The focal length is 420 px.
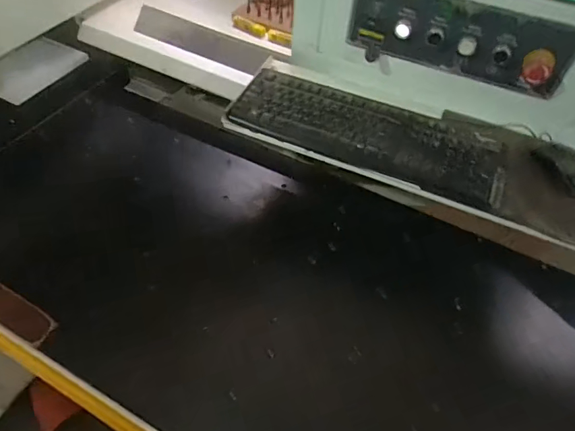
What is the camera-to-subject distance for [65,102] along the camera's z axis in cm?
105.3

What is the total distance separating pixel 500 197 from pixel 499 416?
543 millimetres

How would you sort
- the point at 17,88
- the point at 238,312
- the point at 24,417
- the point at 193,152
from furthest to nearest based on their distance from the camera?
the point at 24,417 > the point at 17,88 > the point at 193,152 > the point at 238,312

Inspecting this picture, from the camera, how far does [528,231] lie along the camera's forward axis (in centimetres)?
63.0

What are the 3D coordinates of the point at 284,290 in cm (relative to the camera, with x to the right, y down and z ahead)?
(-0.6, 14.4, 81.0)

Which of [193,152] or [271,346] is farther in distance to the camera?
[193,152]

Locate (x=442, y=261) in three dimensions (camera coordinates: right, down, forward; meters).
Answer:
(0.333, 0.100, 0.913)

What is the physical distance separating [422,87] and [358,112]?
153 millimetres

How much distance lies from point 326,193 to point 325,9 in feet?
1.152

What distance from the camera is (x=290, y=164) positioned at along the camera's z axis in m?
0.903

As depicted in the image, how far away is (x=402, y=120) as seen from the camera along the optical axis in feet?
2.336

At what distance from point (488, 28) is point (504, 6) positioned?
3.5 centimetres

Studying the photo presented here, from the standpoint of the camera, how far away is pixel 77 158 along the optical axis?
99.4 centimetres

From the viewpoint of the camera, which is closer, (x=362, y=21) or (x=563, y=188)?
(x=563, y=188)

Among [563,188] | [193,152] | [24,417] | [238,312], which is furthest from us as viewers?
[24,417]

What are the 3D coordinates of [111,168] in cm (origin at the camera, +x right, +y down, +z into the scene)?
(-39.8, -10.7, 95.6)

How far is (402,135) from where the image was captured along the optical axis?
69.5cm

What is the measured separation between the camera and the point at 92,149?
991 millimetres

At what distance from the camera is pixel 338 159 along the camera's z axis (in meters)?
0.700

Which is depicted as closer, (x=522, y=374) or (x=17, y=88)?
(x=522, y=374)

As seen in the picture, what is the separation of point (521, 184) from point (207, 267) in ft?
1.962

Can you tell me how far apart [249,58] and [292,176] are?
0.419 meters

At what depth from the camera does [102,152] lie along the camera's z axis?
984 mm
